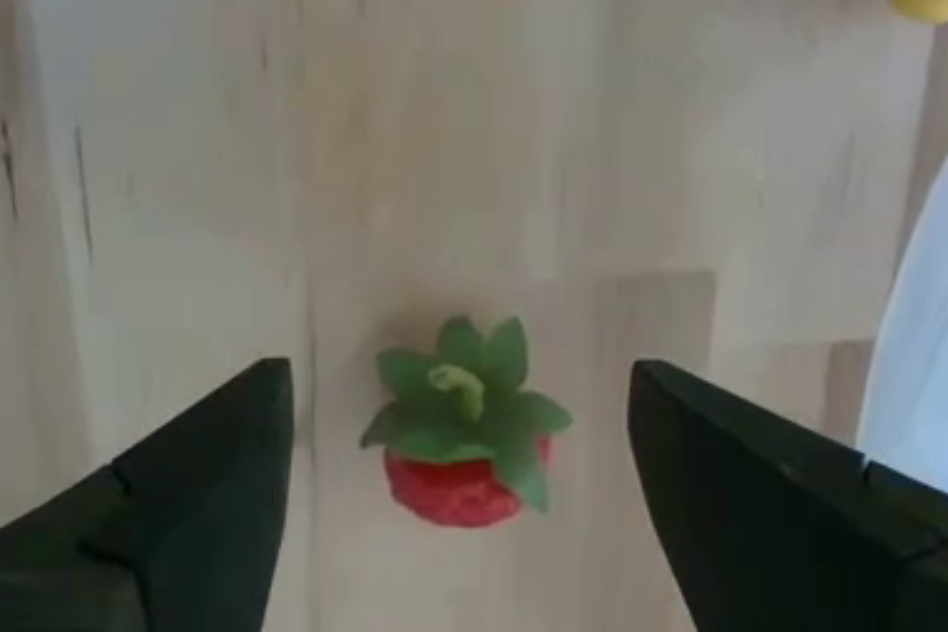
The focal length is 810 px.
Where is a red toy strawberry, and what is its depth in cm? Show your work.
Pixel: (464, 429)
Opposite edges: (427, 357), (511, 515)
Apparent size = sqrt((511 - 427)^2 + (515 - 357)^2) = 179 px
Physical size: about 3.3 cm
Distance = focal length * physical size / apparent size = 810 * 3.3 / 179 = 14.9 cm
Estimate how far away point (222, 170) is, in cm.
15.3
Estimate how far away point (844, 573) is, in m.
0.06
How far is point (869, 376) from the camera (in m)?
0.19
